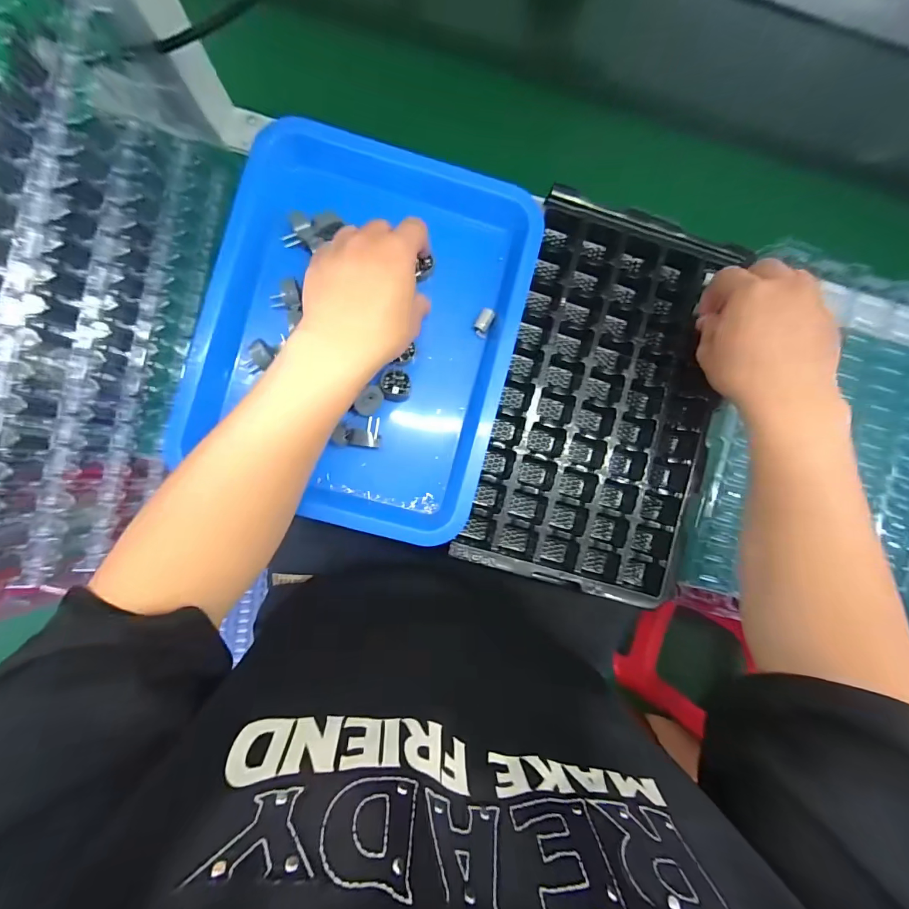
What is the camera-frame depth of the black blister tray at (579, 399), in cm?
38.6
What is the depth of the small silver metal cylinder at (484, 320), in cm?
38.4
